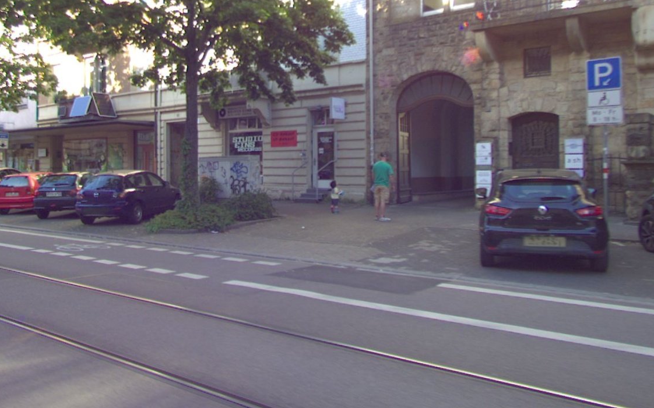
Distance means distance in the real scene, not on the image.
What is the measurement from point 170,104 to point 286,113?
634 centimetres

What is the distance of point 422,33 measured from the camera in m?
18.1

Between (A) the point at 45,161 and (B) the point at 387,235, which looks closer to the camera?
(B) the point at 387,235

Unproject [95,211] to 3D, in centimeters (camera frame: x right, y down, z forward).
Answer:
(-615, 22, 1484)

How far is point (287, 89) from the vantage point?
59.3 ft

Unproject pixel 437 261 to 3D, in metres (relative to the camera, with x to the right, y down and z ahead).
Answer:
(1.77, 0.90, 9.92)

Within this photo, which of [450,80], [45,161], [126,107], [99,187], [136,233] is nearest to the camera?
[136,233]

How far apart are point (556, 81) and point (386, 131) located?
5.13 m

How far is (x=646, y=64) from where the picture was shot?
1440 cm

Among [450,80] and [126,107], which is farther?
[126,107]

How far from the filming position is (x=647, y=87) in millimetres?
14659

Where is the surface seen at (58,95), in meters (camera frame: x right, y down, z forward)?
(-13.44, -5.23, 27.42)

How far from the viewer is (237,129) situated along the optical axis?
2593cm

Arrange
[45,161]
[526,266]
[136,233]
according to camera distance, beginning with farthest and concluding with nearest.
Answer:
[45,161] > [136,233] > [526,266]

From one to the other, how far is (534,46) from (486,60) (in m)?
1.26

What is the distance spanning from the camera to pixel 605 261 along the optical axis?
28.2 ft

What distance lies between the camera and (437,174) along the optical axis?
23.4 m

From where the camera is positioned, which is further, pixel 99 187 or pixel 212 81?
pixel 212 81

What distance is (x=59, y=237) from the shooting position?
44.3 ft

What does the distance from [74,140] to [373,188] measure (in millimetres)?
19901

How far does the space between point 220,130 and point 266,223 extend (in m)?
9.03

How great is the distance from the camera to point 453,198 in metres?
23.2

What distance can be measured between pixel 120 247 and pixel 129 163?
1601 centimetres
